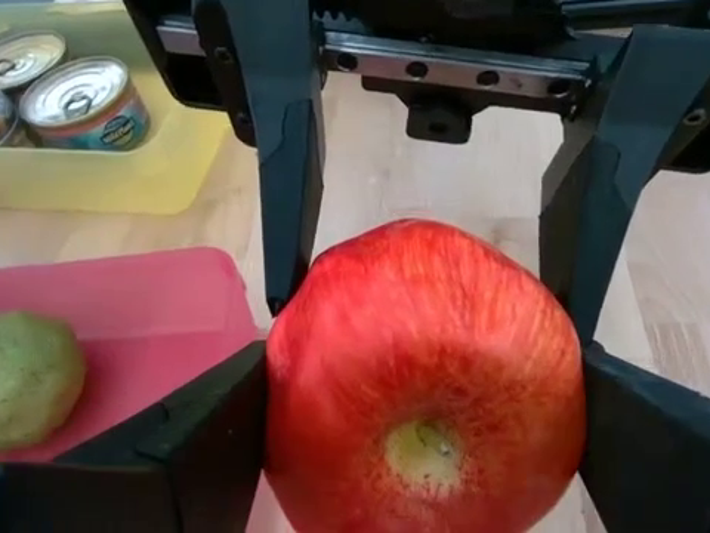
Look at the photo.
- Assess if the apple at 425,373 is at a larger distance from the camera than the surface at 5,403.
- no
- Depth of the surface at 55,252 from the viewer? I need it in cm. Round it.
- 34 centimeters or so.
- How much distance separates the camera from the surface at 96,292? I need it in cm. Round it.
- About 25 centimeters.
